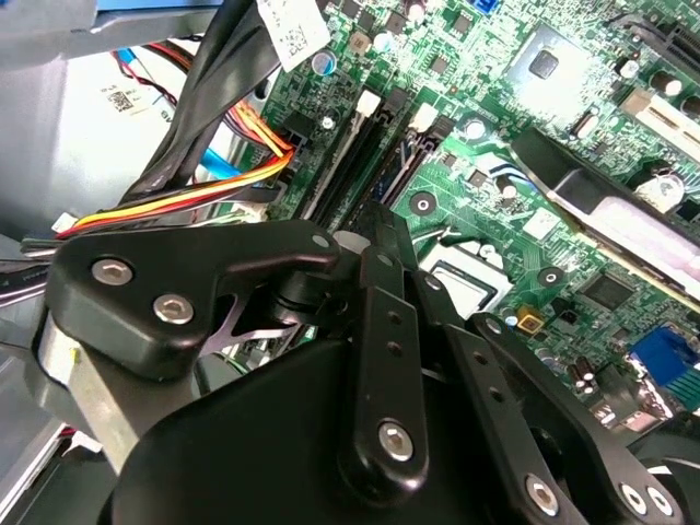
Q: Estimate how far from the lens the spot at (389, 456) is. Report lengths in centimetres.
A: Estimated at 6.2 centimetres.
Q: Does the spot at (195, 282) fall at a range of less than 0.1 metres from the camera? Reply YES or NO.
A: YES
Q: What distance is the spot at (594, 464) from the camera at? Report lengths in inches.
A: 3.4 inches, roughly.
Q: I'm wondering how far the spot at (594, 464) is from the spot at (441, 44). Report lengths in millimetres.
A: Somewhere around 144 millimetres.
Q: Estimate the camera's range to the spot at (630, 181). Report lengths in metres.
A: Estimated at 0.183 metres.
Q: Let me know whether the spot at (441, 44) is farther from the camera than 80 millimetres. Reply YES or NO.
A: YES
